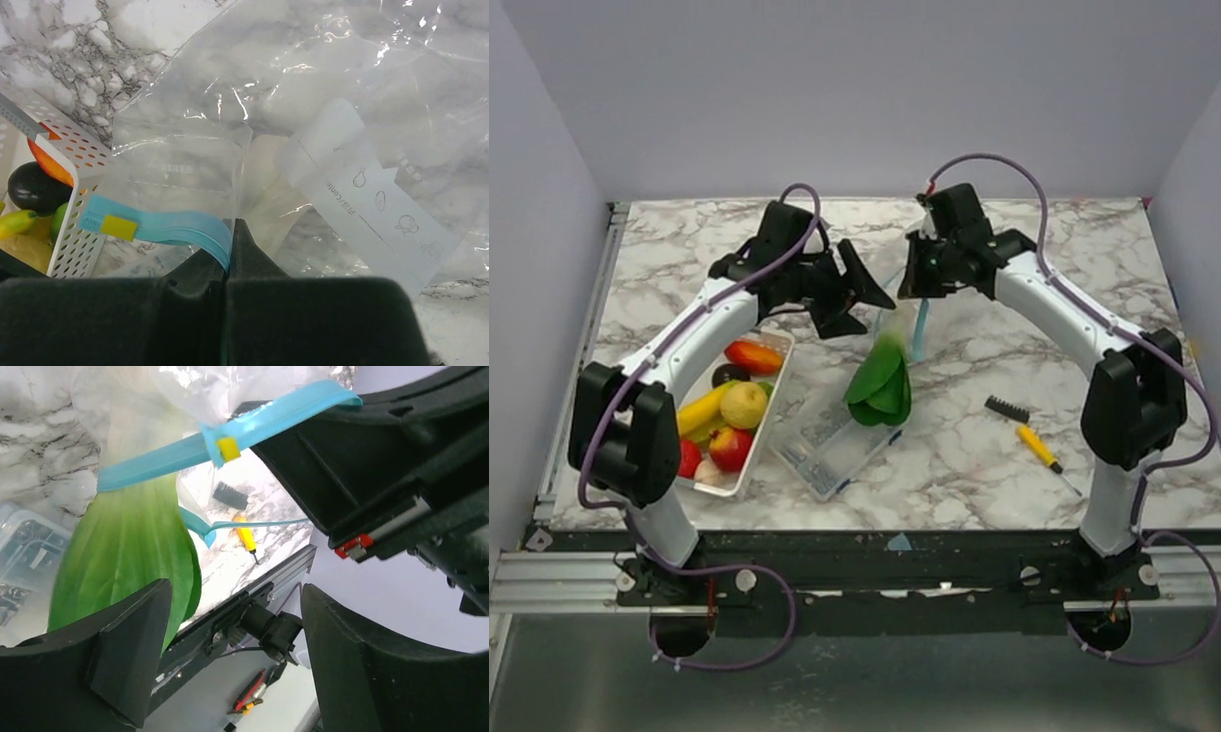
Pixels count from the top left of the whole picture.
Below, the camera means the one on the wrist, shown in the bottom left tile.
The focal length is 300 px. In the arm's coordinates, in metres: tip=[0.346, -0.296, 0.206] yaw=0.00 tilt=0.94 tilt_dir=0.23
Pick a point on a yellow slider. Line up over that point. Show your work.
Yellow slider: pixel (228, 446)
Going straight down, the gripper lands at: (162, 550)
Offset right in the picture ≈ 0.001 m
Offset up in the picture ≈ 0.072 m
Picture right, in the arm's axes = (cos(yaw), sin(yaw)) = (cos(0.00), sin(0.00)) = (1.000, 0.000)
Picture up, in the arm's axes = (-sin(yaw), cos(yaw)) = (0.000, 1.000)
Move = offset right × picture right + offset up × picture up = 0.001 × (1.000, 0.000) + 0.072 × (0.000, 1.000) = (0.001, 0.072) m
Target = tip + move = (0.346, -0.296) + (0.001, 0.072) = (0.347, -0.224) m
Distance to move = √(0.001² + 0.072²) = 0.072 m
Lined up before the move (within 0.02 m)? 0.072 ≥ 0.02, so no
